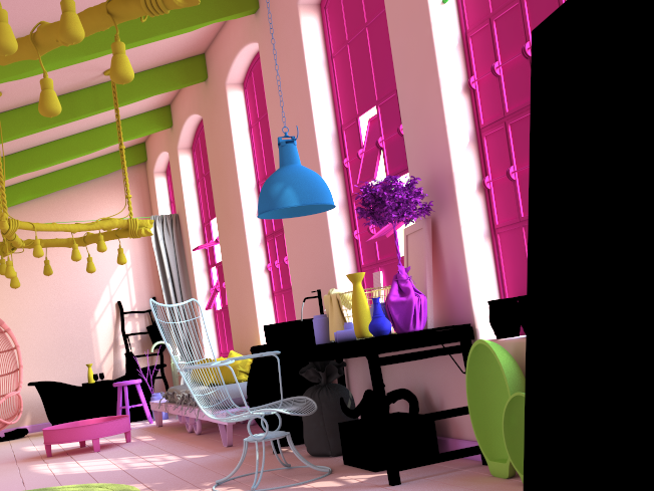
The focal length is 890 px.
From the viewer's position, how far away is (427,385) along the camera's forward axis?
5766 millimetres

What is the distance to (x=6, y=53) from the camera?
3428 millimetres

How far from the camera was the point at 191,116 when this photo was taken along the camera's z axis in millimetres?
11062

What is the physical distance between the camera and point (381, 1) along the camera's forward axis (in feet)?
20.9

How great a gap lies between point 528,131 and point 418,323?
49.3 inches

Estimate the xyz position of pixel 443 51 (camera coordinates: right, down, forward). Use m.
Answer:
(0.69, -1.14, 5.32)

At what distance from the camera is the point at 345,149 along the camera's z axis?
7176mm

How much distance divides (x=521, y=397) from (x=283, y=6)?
14.6ft

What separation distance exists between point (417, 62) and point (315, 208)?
1253 mm

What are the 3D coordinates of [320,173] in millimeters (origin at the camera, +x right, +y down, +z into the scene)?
(-52, -577, 7180)

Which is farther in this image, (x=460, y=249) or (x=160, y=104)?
(x=160, y=104)

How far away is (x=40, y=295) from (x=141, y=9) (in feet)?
33.3

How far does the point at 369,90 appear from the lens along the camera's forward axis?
6692 mm

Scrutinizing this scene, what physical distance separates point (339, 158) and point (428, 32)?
80.5 inches

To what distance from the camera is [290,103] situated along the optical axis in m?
7.66

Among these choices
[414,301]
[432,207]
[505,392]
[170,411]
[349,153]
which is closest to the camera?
[505,392]

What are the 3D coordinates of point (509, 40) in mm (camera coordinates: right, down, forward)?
(1005, -1126, 4964)

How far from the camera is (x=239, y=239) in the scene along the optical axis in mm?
9532

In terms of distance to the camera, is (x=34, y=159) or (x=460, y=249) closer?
(x=460, y=249)

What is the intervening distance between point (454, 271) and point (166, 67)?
5634 millimetres

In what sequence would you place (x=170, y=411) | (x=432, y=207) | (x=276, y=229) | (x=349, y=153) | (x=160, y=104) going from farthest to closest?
(x=160, y=104) > (x=170, y=411) > (x=276, y=229) > (x=349, y=153) > (x=432, y=207)

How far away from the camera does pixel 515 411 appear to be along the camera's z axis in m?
4.40
